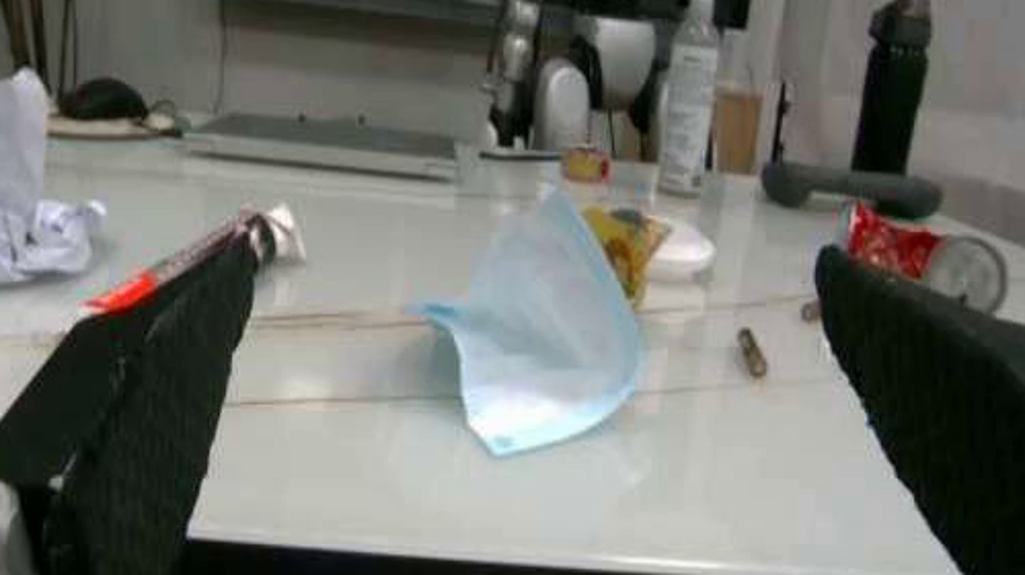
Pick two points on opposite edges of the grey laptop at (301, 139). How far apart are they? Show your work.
Actual span ≈ 29.7 cm
Edges: (200, 129), (454, 156)
Span in the image = √((454 − 200)² + (156 − 129)²) = 255 px
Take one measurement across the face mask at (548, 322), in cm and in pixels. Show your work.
Actual span ≈ 8.4 cm
Edges: (461, 366), (619, 287)
Span in the image = √((619 − 461)² + (366 − 287)²) = 177 px
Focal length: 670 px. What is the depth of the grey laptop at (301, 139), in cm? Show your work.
Depth = focal length × actual span ÷ span in the image = 670 × 29.7 ÷ 255 = 78.0 cm
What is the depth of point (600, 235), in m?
0.46
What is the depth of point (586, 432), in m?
0.33
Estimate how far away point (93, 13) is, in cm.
248.7
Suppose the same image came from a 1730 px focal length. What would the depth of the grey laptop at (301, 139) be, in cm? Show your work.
Depth = focal length × actual span ÷ span in the image = 1730 × 29.7 ÷ 255 = 201.5 cm
